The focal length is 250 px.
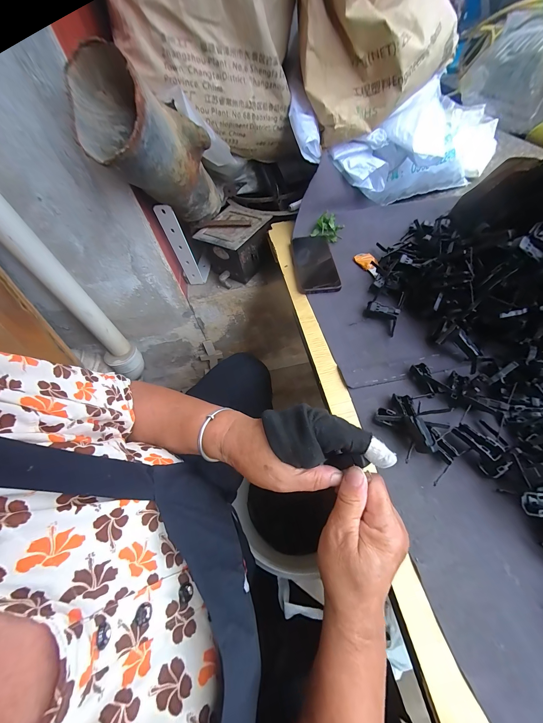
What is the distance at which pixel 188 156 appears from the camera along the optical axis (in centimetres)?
41.7

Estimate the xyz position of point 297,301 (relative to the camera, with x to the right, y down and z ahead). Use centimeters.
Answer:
(4.8, -10.9, 46.3)

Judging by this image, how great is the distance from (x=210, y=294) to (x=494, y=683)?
698mm

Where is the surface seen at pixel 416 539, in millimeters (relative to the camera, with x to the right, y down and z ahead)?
(148, 182, 261)

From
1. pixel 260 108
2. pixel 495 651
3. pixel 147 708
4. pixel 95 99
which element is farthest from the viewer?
pixel 260 108

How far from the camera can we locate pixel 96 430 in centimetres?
23.7

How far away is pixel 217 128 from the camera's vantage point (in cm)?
47.5

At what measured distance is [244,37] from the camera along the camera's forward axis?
0.41 meters

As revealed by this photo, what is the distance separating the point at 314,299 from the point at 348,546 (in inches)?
14.54

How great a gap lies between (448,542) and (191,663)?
0.25 m

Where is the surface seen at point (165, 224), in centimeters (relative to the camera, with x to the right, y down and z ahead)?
(-21.4, -27.6, 51.4)

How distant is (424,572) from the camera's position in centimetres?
24.5

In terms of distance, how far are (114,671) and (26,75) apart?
0.61 m

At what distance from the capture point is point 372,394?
353mm

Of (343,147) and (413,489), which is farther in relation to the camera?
(343,147)

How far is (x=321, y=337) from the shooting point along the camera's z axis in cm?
41.6

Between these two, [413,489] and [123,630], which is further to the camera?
[413,489]

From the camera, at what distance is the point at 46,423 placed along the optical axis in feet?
0.65

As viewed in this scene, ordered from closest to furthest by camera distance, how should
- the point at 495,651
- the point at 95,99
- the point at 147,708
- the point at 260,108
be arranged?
the point at 147,708
the point at 495,651
the point at 95,99
the point at 260,108

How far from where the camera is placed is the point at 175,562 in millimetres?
215

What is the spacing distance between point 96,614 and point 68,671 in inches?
1.36

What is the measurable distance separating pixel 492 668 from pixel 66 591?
331 millimetres

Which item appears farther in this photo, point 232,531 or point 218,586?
point 232,531
